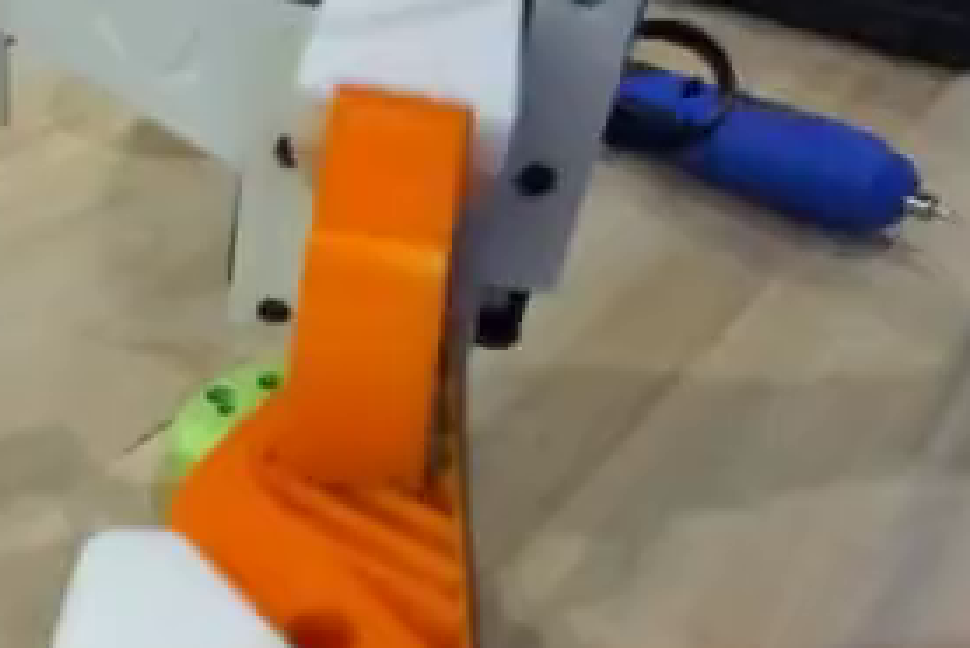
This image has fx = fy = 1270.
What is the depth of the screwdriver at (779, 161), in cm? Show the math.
Real size ≈ 4.4 cm
Opposite edges: (767, 204), (795, 110)
Apparent size = √((795 − 767)² + (204 − 110)²) = 98 px
Depth = focal length × real size ÷ apparent size = 1270 × 4.4 ÷ 98 = 57.0 cm
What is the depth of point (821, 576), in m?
0.412
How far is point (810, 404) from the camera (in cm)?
48.5
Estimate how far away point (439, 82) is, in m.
0.180
